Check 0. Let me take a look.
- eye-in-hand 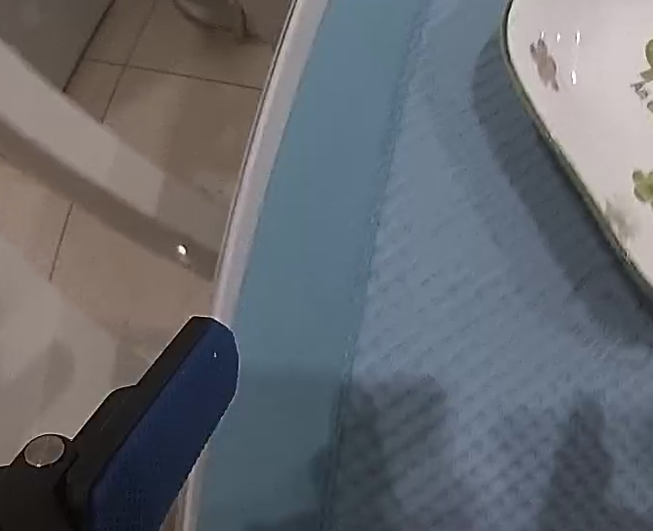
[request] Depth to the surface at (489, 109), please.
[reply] 19.7 cm
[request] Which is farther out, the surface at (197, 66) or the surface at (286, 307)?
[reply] the surface at (197, 66)
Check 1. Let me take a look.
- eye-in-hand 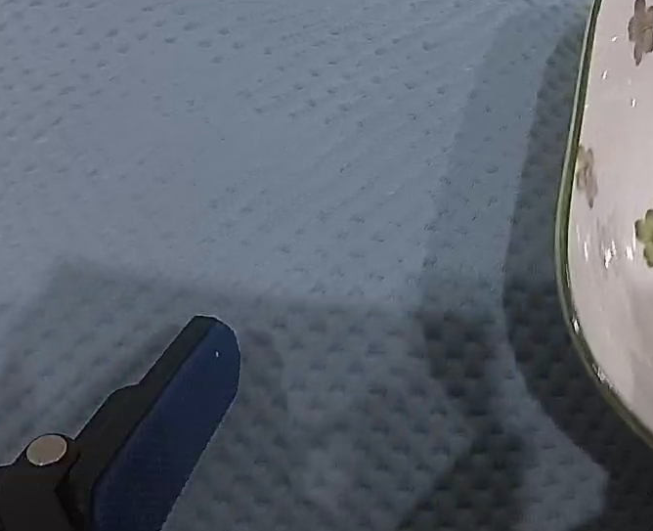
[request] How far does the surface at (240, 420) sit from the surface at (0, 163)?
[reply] 8.2 cm
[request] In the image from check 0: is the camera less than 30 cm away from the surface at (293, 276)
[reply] yep
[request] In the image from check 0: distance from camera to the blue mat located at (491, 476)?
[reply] 16.5 cm
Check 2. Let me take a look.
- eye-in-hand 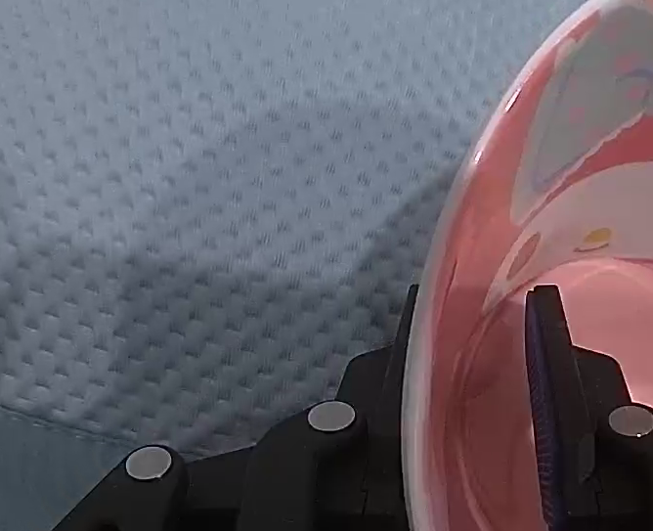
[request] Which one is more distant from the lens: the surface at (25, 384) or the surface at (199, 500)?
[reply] the surface at (25, 384)
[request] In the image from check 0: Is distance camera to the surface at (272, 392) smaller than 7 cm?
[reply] nope
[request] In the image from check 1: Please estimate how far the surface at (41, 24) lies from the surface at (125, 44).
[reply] 2.7 cm
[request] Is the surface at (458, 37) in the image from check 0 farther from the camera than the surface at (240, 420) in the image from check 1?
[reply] yep
